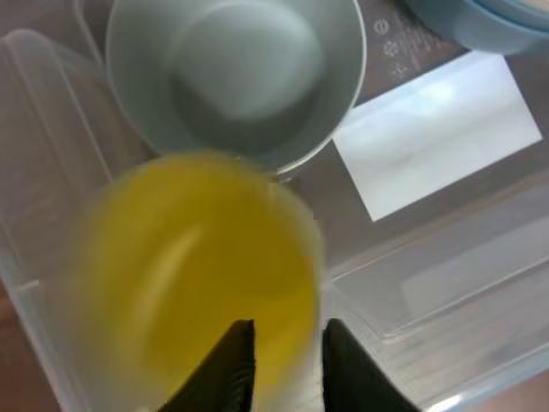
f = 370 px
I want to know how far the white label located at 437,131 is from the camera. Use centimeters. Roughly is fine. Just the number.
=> 24
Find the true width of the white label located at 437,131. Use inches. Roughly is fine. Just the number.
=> 3
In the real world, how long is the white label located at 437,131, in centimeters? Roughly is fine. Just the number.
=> 12
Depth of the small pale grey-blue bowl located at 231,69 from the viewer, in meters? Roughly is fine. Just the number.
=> 0.22
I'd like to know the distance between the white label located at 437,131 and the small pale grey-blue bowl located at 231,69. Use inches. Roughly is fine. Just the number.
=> 5
